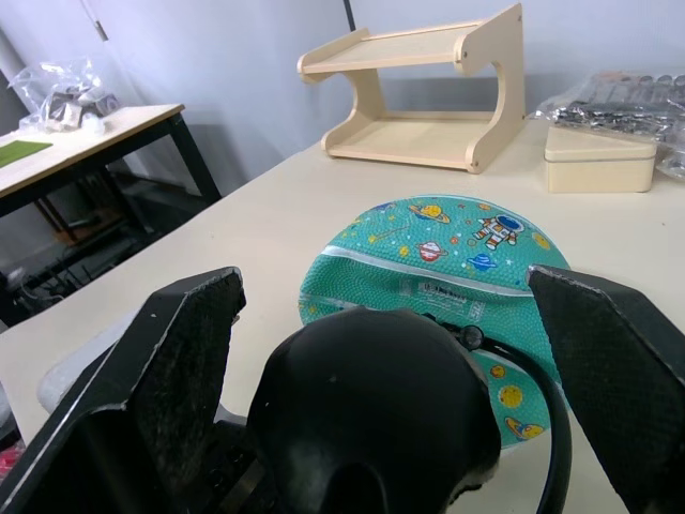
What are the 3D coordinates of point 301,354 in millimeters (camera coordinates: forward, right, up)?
(77, -7, -19)

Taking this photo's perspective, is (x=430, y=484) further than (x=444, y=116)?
No

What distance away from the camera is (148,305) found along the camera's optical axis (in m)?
0.071

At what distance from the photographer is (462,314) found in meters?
0.238

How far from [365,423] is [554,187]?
50.1 cm

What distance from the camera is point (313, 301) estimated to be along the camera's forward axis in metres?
0.276

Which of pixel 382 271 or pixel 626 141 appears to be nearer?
pixel 382 271

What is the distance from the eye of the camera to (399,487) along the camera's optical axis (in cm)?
6.2

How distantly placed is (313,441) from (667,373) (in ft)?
0.176

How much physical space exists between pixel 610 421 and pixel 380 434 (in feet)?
0.134

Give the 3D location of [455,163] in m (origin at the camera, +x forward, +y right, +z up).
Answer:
(0.581, 0.157, 0.122)

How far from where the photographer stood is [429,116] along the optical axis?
76.7cm

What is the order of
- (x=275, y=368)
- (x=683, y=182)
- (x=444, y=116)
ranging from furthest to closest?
(x=444, y=116), (x=683, y=182), (x=275, y=368)

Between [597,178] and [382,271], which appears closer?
[382,271]

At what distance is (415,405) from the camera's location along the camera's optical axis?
6.9cm

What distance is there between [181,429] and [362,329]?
1.42 inches

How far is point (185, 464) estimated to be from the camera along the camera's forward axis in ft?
0.231

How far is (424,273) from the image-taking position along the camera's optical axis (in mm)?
231

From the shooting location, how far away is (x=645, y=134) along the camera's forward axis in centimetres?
44.6

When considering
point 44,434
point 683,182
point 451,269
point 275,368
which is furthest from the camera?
point 683,182

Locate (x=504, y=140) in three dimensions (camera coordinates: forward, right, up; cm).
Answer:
(60.9, 23.8, 16.1)

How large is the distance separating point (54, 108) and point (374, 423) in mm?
2062

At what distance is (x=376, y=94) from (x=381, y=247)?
65.4 cm
